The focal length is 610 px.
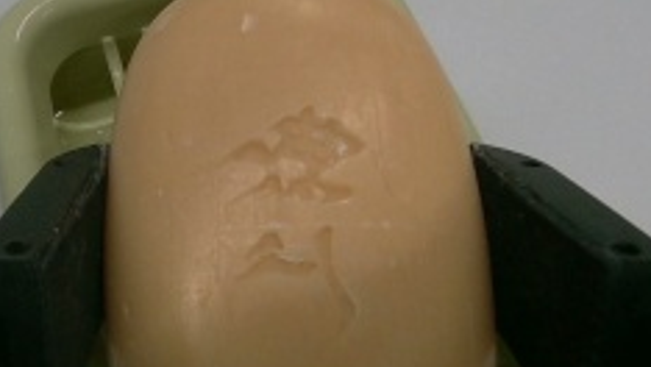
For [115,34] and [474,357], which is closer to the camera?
[474,357]

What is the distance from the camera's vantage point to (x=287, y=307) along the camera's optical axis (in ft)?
0.239

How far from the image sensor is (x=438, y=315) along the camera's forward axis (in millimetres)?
79

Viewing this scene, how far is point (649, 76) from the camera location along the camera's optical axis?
16.5cm

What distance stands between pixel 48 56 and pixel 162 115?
0.166 feet

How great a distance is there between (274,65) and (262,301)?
32 mm

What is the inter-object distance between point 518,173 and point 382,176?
0.023 metres

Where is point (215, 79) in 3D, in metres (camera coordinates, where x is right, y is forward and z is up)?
(-0.015, 0.081, 0.014)

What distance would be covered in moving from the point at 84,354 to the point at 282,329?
0.027 m

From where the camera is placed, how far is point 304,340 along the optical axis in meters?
0.073

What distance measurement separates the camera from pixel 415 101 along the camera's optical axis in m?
0.087

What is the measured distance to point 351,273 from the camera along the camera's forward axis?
2.96 inches

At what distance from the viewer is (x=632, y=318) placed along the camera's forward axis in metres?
0.073

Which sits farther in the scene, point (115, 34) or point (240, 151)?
point (115, 34)

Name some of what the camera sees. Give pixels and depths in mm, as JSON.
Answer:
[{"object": "pale green soap dish", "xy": [54, 51], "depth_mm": 115}]

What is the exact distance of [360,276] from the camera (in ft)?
0.247

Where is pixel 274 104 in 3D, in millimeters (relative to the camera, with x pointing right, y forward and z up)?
(-7, 80, 11)

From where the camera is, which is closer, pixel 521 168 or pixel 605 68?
pixel 521 168
